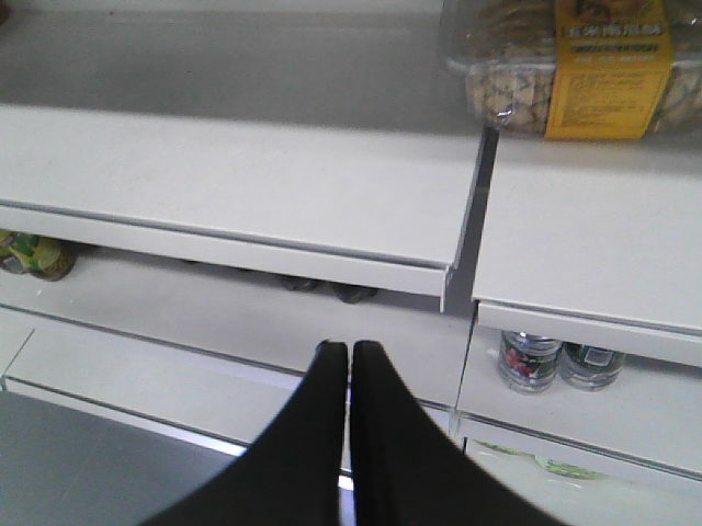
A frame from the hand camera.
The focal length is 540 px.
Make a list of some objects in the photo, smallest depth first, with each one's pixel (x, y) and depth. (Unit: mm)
- clear plastic food container: [505, 50], 409 mm
- glass jar: [527, 363], 576 mm
- glass jar: [584, 367], 583 mm
- glass jar: [347, 293], 740 mm
- glass jar: [291, 283], 774 mm

